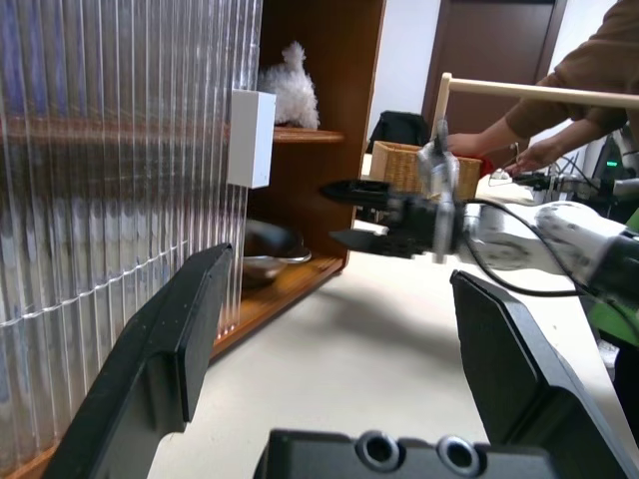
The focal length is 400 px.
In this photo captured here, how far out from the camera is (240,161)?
0.831 feet

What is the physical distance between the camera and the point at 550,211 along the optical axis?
0.336 m

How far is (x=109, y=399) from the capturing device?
0.203 feet

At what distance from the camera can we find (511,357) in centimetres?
7.9

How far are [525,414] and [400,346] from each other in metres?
0.294

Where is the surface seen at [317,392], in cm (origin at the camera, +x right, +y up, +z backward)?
(-0.2, -11.2, -29.1)

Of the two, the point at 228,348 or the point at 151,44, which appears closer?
the point at 151,44

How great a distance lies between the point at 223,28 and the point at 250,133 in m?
0.060

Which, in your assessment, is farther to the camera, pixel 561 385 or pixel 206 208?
pixel 206 208

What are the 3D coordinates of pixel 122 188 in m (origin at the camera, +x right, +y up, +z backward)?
(-0.096, 0.026, -0.192)

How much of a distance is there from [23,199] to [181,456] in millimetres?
161

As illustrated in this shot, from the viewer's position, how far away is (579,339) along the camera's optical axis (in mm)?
420

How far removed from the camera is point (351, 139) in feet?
1.451

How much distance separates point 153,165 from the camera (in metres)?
0.206

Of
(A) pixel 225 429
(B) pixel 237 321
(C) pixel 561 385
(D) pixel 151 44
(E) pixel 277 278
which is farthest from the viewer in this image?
(E) pixel 277 278

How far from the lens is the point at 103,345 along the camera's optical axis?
20.2cm

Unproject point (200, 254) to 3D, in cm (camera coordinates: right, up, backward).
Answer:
(-2.9, -0.3, -9.6)

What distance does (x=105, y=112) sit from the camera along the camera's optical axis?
0.174m

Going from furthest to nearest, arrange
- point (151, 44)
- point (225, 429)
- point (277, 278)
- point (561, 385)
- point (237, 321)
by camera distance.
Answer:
1. point (277, 278)
2. point (237, 321)
3. point (225, 429)
4. point (151, 44)
5. point (561, 385)

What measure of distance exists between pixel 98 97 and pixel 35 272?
0.261 feet

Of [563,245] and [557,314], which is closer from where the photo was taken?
[563,245]

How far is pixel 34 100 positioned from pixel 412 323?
0.350m

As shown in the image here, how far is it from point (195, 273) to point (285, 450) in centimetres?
4.4
